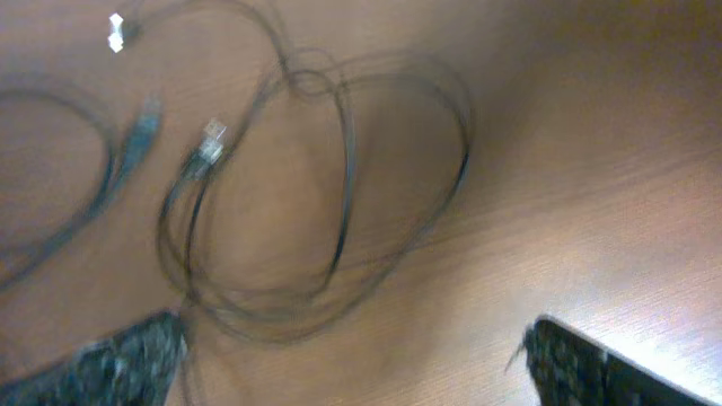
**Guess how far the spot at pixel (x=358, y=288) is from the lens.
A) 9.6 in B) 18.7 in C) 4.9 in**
A

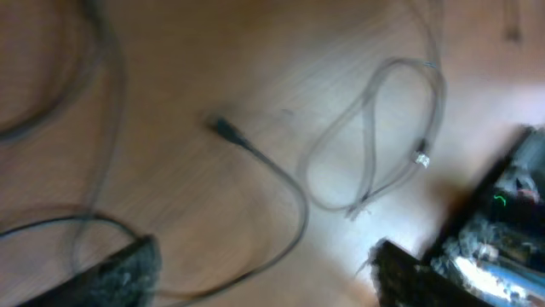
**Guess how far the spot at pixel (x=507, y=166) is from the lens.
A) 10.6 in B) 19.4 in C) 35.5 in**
B

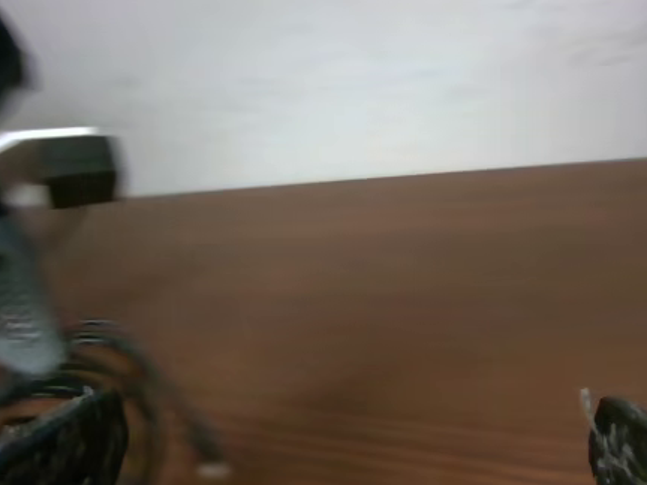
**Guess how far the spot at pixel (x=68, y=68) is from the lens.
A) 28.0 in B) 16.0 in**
A

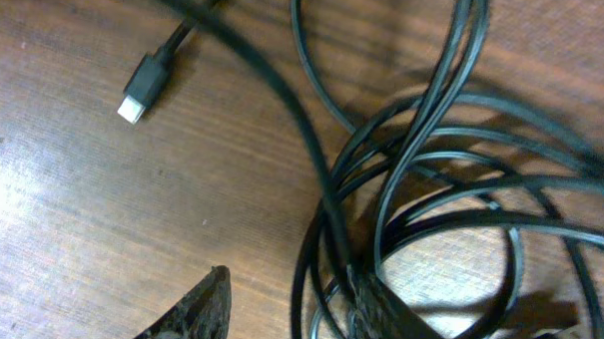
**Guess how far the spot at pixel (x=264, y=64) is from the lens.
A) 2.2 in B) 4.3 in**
B

